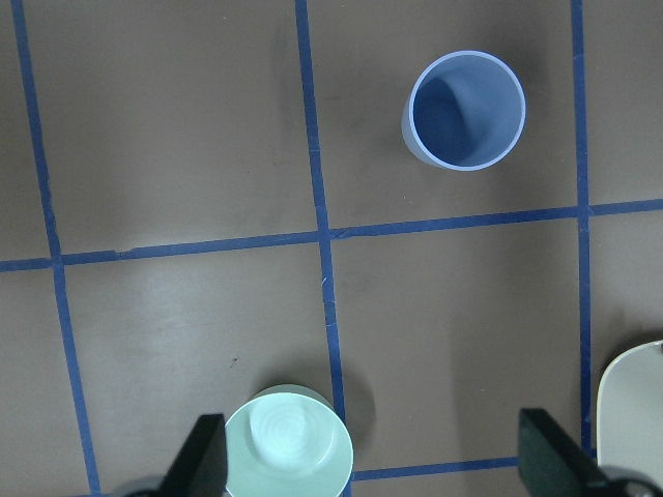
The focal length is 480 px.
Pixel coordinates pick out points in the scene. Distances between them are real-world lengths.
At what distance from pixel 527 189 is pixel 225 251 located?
27.9 centimetres

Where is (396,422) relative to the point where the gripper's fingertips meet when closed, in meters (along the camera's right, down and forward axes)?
(0.045, 0.111, 0.299)

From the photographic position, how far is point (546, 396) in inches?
17.98

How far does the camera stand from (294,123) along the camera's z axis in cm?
42.0

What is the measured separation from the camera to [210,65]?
412 millimetres

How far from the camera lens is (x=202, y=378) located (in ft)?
1.478

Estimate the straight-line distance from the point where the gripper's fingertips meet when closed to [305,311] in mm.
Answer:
286

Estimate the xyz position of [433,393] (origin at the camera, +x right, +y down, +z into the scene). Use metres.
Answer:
(0.091, 0.142, 0.455)

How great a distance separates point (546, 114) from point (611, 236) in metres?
0.127

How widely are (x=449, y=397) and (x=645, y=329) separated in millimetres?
196

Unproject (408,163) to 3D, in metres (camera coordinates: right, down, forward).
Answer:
(0.063, -0.073, 0.426)

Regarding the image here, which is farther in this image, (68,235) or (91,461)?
(91,461)

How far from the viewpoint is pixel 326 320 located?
0.445m

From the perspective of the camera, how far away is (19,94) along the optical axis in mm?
414

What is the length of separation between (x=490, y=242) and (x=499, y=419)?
0.173 meters

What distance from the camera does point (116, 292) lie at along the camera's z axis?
43.9cm

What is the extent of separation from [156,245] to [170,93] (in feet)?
0.442

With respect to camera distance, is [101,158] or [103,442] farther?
[103,442]

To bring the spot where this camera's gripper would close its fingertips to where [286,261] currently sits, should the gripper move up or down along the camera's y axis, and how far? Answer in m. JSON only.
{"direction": "up", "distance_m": 0.045}

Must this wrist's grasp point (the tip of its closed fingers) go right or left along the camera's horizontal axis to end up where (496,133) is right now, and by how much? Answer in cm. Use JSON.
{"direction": "right", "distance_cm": 10.8}

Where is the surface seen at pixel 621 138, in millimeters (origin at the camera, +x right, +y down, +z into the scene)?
(252, -95, 425)

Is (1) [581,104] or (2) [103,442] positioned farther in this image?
(2) [103,442]

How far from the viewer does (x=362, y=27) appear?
410 mm

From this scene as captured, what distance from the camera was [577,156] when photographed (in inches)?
16.81

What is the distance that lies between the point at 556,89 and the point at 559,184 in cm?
8.3
